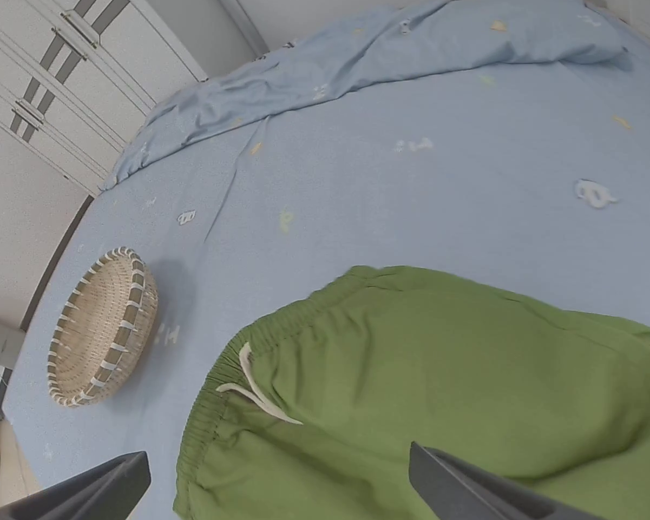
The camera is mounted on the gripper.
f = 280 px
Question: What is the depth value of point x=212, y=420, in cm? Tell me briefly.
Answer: It's roughly 21.7 centimetres from the lens.

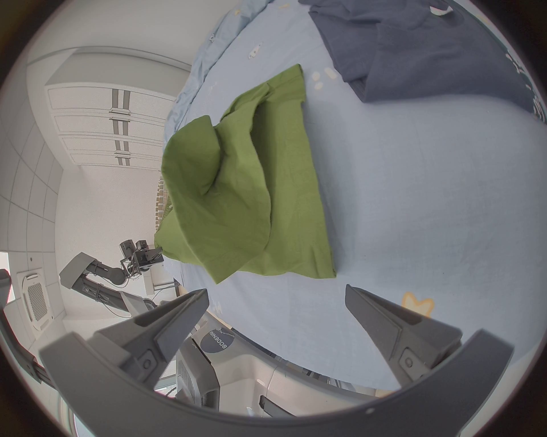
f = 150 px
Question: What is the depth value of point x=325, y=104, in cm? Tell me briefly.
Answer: It's roughly 12.0 centimetres from the lens.

